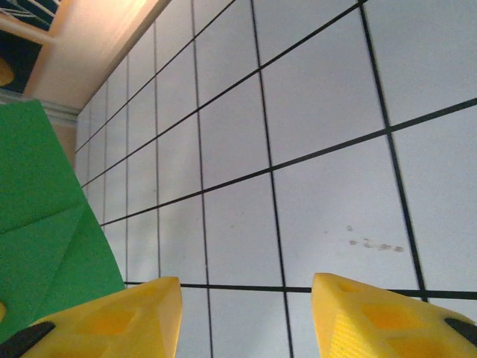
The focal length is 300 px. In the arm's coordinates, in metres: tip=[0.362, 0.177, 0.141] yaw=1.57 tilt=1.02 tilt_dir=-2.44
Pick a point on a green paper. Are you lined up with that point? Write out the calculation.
Green paper: at (45, 212)
Spot straight below the gripper: (396, 270)
Error right in the picture ≈ -0.205 m
Error up in the picture ≈ 0.047 m
Picture right, in the arm's axes = (cos(yaw), sin(yaw)) = (cos(1.57), sin(1.57)) = (0.001, 1.000)
Picture up, in the arm's axes = (-sin(yaw), cos(yaw)) = (-1.000, 0.001)
Move = error right * picture right + error up * picture up = -0.205 * (0.001, 1.000) + 0.047 * (-1.000, 0.001) = (-0.047, -0.205) m
New position = tip + move = (0.362, 0.177) + (-0.047, -0.205) = (0.315, -0.028) m
Distance to move = sqrt((-0.047)^2 + (-0.205)^2) = 0.210 m
Lined up (within 0.02 m)? 0.210 >= 0.02, so no
